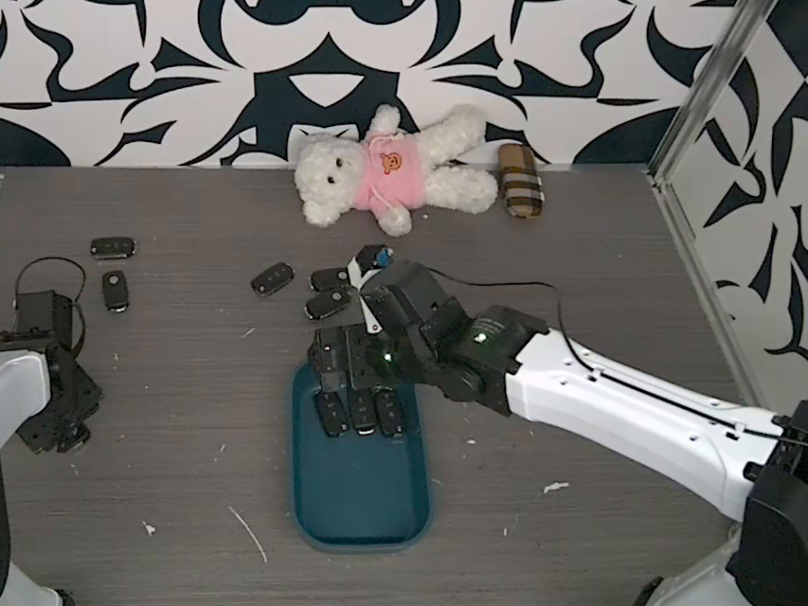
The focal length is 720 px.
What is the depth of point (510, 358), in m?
0.570
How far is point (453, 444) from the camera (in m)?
0.925
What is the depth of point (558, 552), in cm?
84.1
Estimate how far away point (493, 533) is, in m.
0.856
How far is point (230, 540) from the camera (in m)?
0.854
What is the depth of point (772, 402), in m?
1.013
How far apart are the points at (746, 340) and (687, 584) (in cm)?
60.0
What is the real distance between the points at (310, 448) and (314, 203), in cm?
39.3
